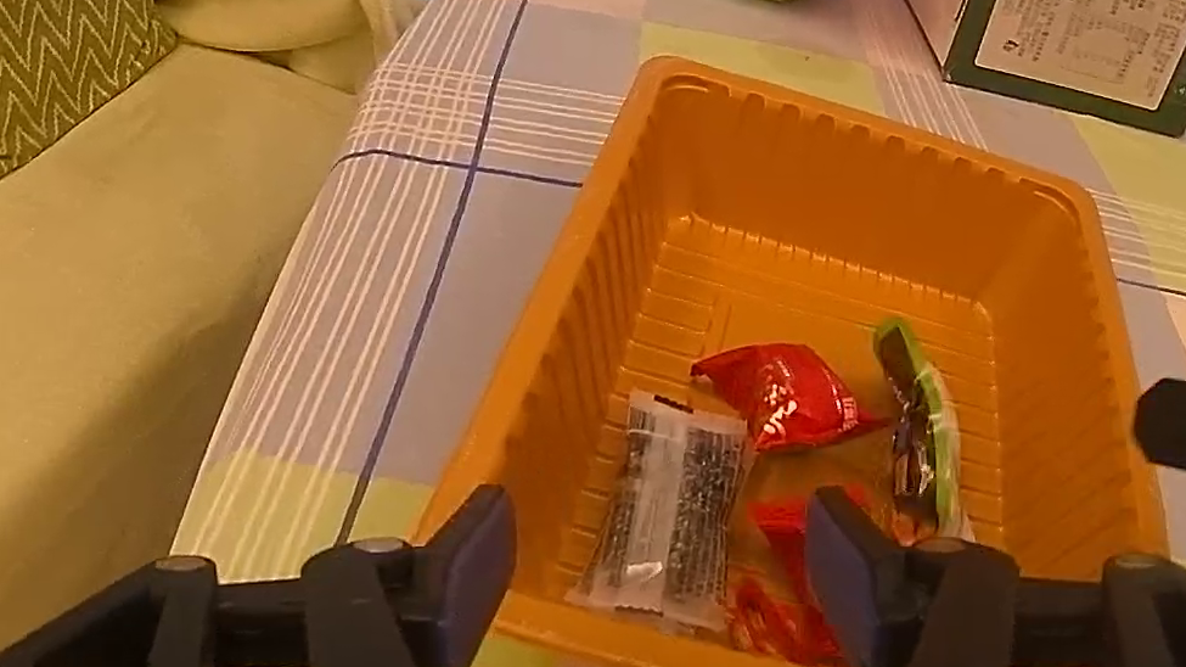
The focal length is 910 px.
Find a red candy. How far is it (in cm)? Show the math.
Position in the image: (786, 396)
Opposite edges: (750, 435), (822, 359)
Apparent span = sqrt((822 - 750)**2 + (435 - 359)**2) = 105 px
Physical span ~ 3.7 cm
Depth = focal length * physical span / apparent span = 910 * 3.7 / 105 = 32.1 cm
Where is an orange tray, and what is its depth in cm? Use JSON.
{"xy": [738, 209], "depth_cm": 41.1}
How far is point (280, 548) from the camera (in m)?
0.264
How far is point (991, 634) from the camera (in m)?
0.079
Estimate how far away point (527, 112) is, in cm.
45.5
